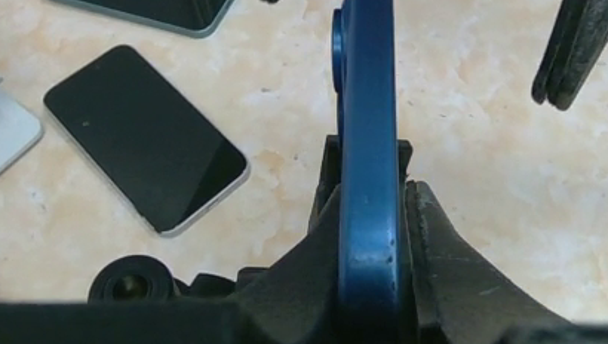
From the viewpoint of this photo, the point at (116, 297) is 6.3 inches away.
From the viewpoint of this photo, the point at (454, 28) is 18.0 inches away.
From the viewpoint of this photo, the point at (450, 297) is 3.2 inches away.
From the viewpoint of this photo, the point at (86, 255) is 15.8 inches away.
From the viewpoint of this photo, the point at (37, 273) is 15.7 inches away.
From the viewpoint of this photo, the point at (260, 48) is 18.4 inches away.
